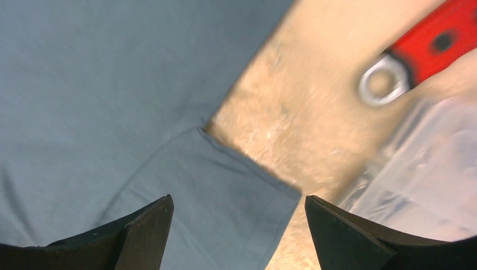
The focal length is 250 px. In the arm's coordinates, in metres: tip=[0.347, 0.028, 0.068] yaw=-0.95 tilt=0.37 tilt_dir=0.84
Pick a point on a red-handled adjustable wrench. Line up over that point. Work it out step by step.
Red-handled adjustable wrench: at (441, 39)
Spot straight below the gripper: (245, 155)
Gap right in the image ≈ 0.123 m
Gap up in the image ≈ 0.090 m
Image right, in the arm's axes = (cos(yaw), sin(yaw)) = (cos(-0.95), sin(-0.95)) = (0.582, -0.813)
Image up, in the arm's axes = (-sin(yaw), cos(yaw)) = (0.813, 0.582)
Move = gap right × image right + gap up × image up = 0.123 × (0.582, -0.813) + 0.090 × (0.813, 0.582) = (0.145, -0.048) m
Target = tip + move = (0.347, 0.028) + (0.145, -0.048) = (0.492, -0.020) m
Distance to move = √(0.145² + (-0.048)²) = 0.153 m
Lined up before the move (within 0.02 m)? 0.153 ≥ 0.02, so no
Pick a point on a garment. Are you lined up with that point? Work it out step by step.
Garment: at (121, 70)
Spot straight below the gripper: (245, 155)
Gap right in the image ≈ -0.091 m
Gap up in the image ≈ 0.069 m
Image right, in the arm's axes = (cos(yaw), sin(yaw)) = (cos(-0.95), sin(-0.95)) = (0.582, -0.813)
Image up, in the arm's axes = (-sin(yaw), cos(yaw)) = (0.813, 0.582)
Move = gap right × image right + gap up × image up = -0.091 × (0.582, -0.813) + 0.069 × (0.813, 0.582) = (0.003, 0.114) m
Target = tip + move = (0.347, 0.028) + (0.003, 0.114) = (0.350, 0.142) m
Distance to move = √(0.003² + 0.114²) = 0.114 m
Lined up (within 0.02 m)? 0.114 ≥ 0.02, so no
